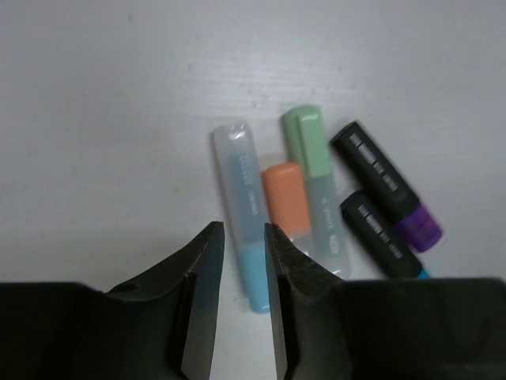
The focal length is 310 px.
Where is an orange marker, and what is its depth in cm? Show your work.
Location: (283, 178)
Endpoints: (270, 213), (307, 207)
Apparent size = √((307 − 270)² + (213 − 207)²) = 37 px
True size ≈ 2.4 cm
Depth = focal length × true size / apparent size = 310 × 2.4 / 37 = 20.1 cm
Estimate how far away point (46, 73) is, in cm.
16.9
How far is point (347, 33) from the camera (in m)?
0.21
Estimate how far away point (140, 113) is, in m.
0.18
